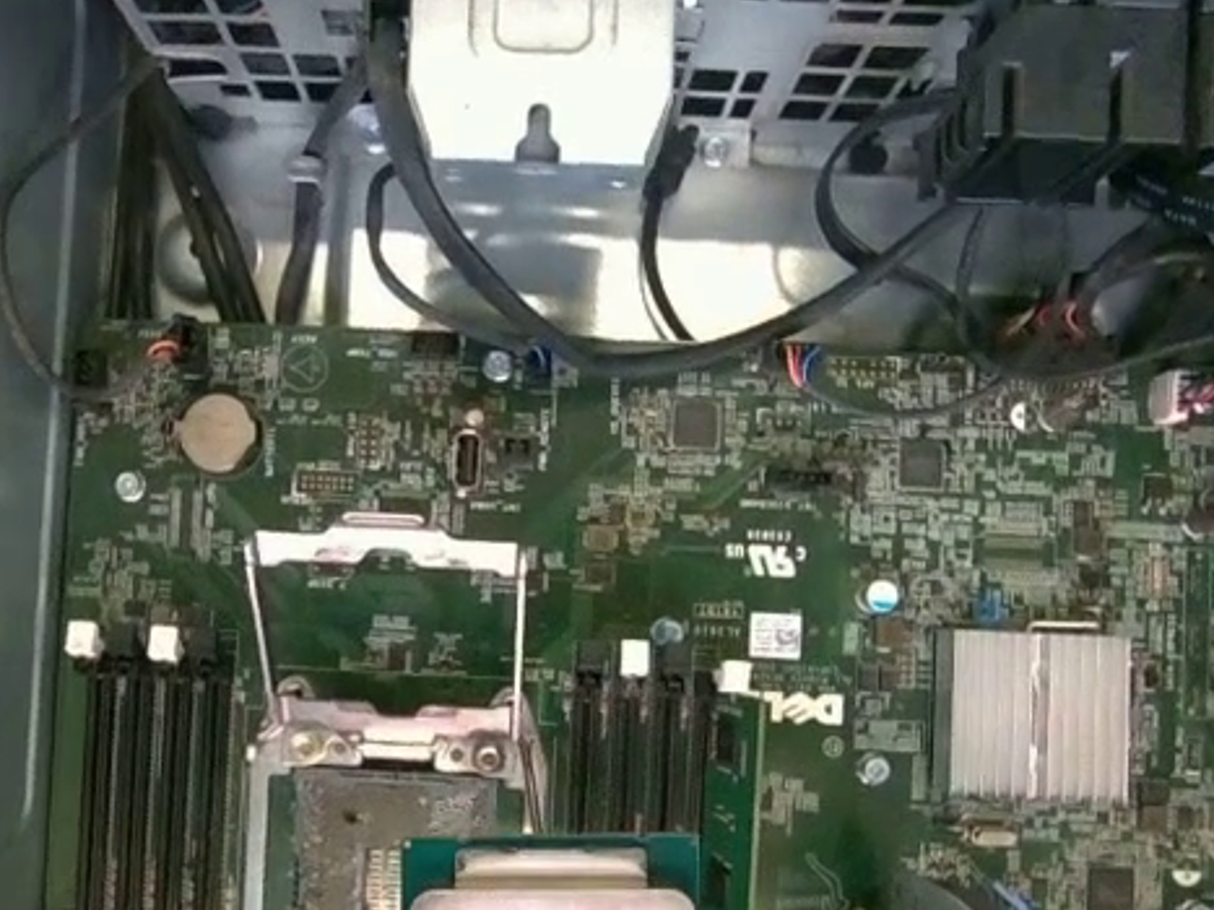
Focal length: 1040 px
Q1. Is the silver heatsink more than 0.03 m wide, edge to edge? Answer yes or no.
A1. Yes

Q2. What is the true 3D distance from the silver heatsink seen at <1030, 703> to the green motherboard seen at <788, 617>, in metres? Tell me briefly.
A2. They're about 0.061 m apart.

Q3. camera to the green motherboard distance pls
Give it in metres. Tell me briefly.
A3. Roughly 0.263 m.

